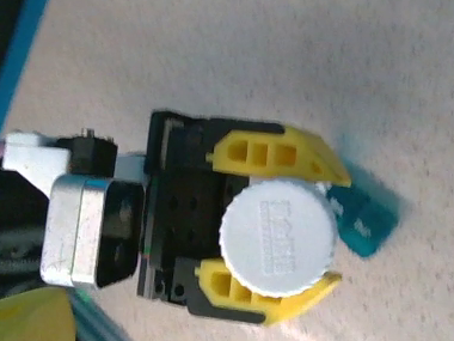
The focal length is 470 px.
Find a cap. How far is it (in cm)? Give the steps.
Position in the image: (278, 225)
Opposite edges: (278, 180), (278, 296)
Apparent span = 296 - 180 = 116 px
Physical span ~ 4.0 cm
Distance = focal length * physical span / apparent span = 470 * 4.0 / 116 = 16.2 cm
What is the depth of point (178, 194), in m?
0.238
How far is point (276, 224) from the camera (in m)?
0.165
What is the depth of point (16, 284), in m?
0.289
